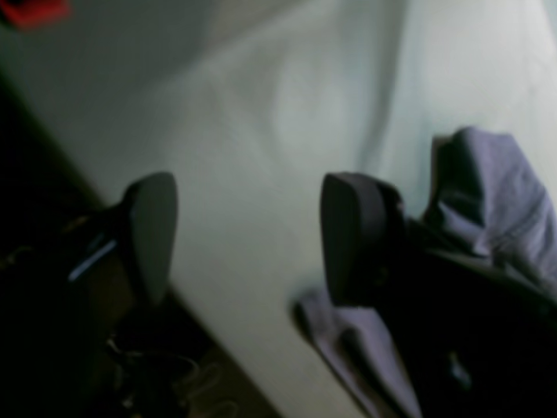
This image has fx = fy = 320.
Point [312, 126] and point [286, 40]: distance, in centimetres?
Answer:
7 cm
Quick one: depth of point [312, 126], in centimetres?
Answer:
25 cm
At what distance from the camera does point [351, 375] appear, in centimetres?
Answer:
26 cm
